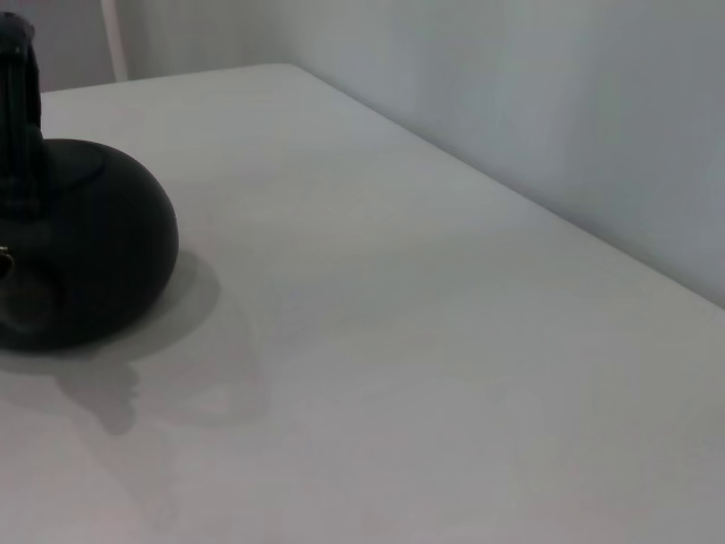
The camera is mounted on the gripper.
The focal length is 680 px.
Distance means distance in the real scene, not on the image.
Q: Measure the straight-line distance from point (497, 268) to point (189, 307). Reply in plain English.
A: It's about 7.2 inches.
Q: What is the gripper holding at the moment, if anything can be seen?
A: No gripper fingers are clearly visible in the photo, so I can't see it holding anything.
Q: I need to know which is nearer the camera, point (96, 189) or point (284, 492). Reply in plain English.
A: It's point (284, 492).
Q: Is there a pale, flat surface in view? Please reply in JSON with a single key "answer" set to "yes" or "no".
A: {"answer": "yes"}
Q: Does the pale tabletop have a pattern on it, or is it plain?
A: The tabletop is plain, with only soft shadows falling across it.
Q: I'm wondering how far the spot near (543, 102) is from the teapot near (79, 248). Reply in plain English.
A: Looks like 11.8 inches.
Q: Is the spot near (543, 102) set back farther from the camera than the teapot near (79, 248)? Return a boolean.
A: True
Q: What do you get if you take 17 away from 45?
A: Taking 17 away from 45 leaves 28.
